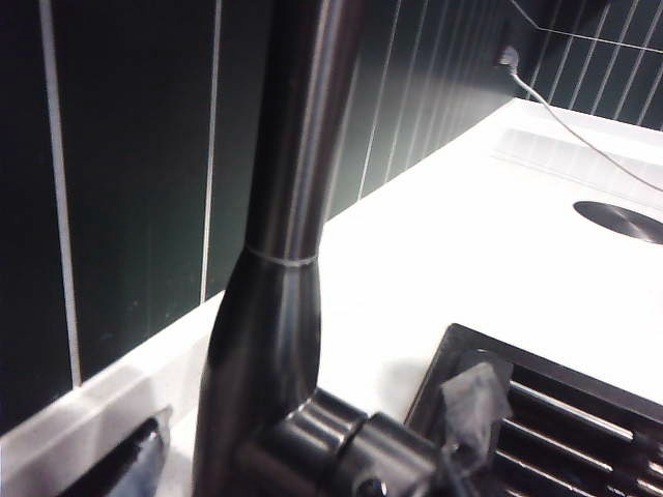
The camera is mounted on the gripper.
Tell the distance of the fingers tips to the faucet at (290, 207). 6.2cm.
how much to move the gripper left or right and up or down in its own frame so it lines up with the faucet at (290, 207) Left by 0.5cm, up by 2.6cm.
